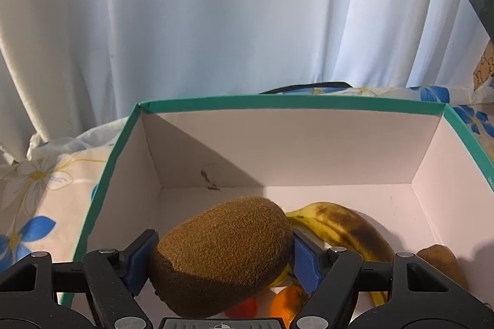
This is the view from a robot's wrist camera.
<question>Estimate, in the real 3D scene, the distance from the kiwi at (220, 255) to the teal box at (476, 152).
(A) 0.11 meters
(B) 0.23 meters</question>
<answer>(B) 0.23 meters</answer>
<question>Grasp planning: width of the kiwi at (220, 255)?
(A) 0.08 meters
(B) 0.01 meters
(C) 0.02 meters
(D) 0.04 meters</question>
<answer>(D) 0.04 meters</answer>
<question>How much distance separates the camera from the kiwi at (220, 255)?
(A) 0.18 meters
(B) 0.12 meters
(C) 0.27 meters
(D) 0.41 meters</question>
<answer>(B) 0.12 meters</answer>
